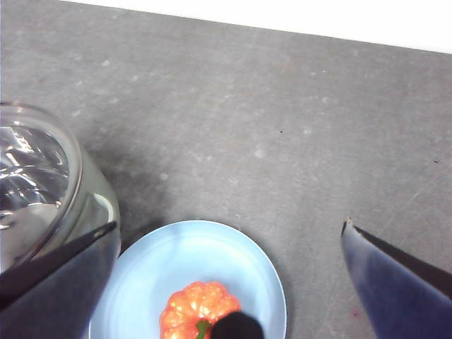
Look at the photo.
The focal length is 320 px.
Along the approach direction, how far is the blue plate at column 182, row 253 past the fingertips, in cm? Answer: It's 20.5 cm.
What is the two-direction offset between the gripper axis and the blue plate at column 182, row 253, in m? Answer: Shift 0.058 m to the left and 0.162 m down.
